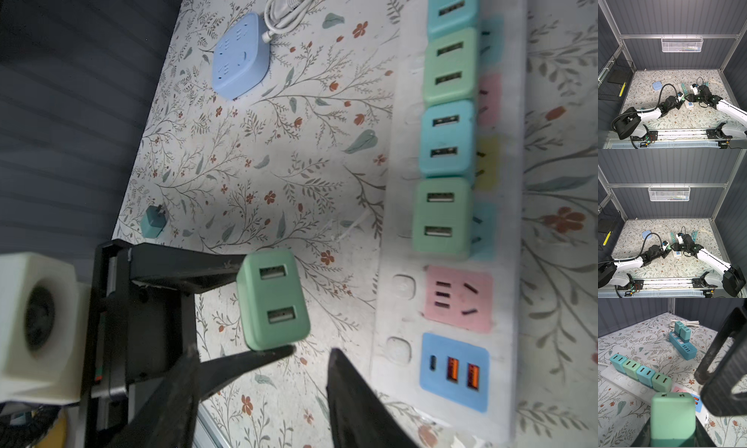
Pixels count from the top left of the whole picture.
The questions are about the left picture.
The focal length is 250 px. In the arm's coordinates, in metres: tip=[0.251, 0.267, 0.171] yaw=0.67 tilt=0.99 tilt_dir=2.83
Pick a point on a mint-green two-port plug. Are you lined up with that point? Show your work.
Mint-green two-port plug: pixel (273, 301)
Spot straight below the gripper: (284, 354)
Offset right in the picture ≈ -0.003 m
Offset up in the picture ≈ 0.020 m
Picture right, in the arm's axes = (cos(yaw), sin(yaw)) = (cos(0.67), sin(0.67)) = (0.784, 0.621)
Picture up, in the arm's axes = (-sin(yaw), cos(yaw)) = (-0.621, 0.784)
Move = offset right · picture right + offset up · picture up = -0.003 · (0.784, 0.621) + 0.020 · (-0.621, 0.784) = (-0.015, 0.014) m
New position = tip + move = (0.251, 0.267) + (-0.015, 0.014) = (0.236, 0.281) m
Distance to move = √((-0.015)² + 0.014²) = 0.021 m
Lined up (within 0.02 m)? 0.021 ≥ 0.02, so no
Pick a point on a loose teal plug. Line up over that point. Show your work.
Loose teal plug: pixel (152, 226)
Spot straight below the gripper: (284, 354)
Offset right in the picture ≈ -0.373 m
Offset up in the picture ≈ 0.143 m
Picture right, in the arm's axes = (cos(yaw), sin(yaw)) = (cos(0.67), sin(0.67)) = (0.784, 0.621)
Picture up, in the arm's axes = (-sin(yaw), cos(yaw)) = (-0.621, 0.784)
Move = offset right · picture right + offset up · picture up = -0.373 · (0.784, 0.621) + 0.143 · (-0.621, 0.784) = (-0.381, -0.120) m
New position = tip + move = (0.251, 0.267) + (-0.381, -0.120) = (-0.130, 0.147) m
Distance to move = √((-0.381)² + (-0.120)²) = 0.399 m
Lined up before moving (within 0.02 m)? 0.399 ≥ 0.02, so no
